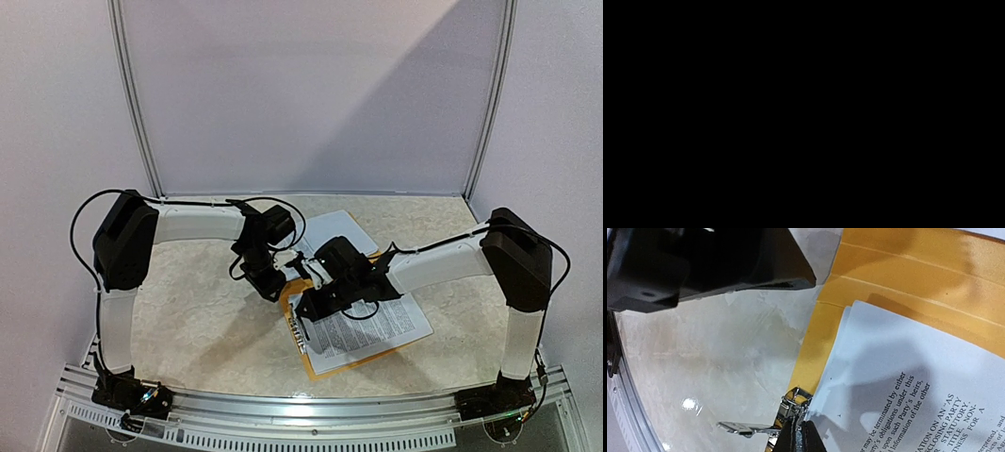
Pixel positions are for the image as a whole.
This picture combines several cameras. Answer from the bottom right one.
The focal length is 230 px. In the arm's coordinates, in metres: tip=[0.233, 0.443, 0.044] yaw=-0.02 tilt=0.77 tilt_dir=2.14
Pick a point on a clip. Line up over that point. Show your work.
Clip: at (791, 410)
Spot straight below the gripper: (818, 417)
Offset right in the image: about -0.017 m
Offset up in the image: about 0.004 m
Image right, in the arm's axes = (cos(yaw), sin(yaw)) = (cos(-0.02), sin(-0.02)) = (1.000, -0.020)
Image up, in the arm's axes = (-sin(yaw), cos(yaw)) = (0.020, 1.000)
Move = offset right * image right + offset up * image up = -0.017 * (1.000, -0.020) + 0.004 * (0.020, 1.000) = (-0.017, 0.004) m
New position = tip + move = (0.233, 0.443) + (-0.017, 0.004) = (0.216, 0.447) m
Distance to move = sqrt((-0.017)^2 + 0.004^2) = 0.017 m
Lined up before the move (within 0.02 m)? 0.017 < 0.02, so yes
